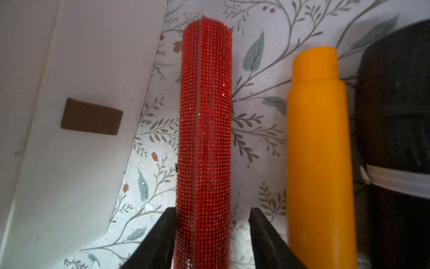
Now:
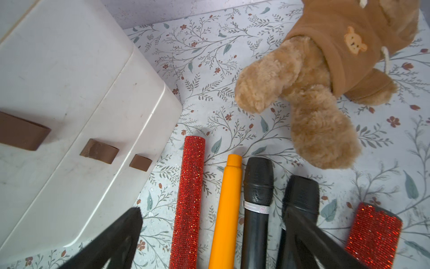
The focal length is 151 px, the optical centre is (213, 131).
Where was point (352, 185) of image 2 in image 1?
out of view
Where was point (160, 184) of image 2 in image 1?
[154, 154]
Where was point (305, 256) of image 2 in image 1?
on the gripper
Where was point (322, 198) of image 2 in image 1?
out of view
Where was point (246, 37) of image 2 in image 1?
out of view
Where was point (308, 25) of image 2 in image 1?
out of view
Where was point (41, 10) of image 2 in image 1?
out of view
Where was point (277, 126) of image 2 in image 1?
out of view
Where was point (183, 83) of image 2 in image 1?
out of view
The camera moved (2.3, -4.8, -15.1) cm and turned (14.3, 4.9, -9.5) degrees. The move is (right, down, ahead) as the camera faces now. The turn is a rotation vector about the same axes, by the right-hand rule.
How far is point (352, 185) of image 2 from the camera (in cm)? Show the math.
Match in image 1: out of view, so can't triangulate
Estimated depth ≈ 22.6 cm
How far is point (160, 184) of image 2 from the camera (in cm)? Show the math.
Match in image 1: (154, 154)
Lens distortion: small
Corrected for the turn = (154, 154) rotated by (-14.3, -4.9, 9.5) degrees = (127, 184)
Parallax in x = 127 − 160 = -33 px
Pixels from centre = 127 − 213 = -86 px
Depth = (focal length × move right − pixels from centre × move ahead) ÷ parallax = (151 × 2.3 − (-86) × (-15.1)) ÷ (-33) = (347.3 − 1298.6) ÷ (-33) = -951.3 ÷ (-33) = 28.8 cm
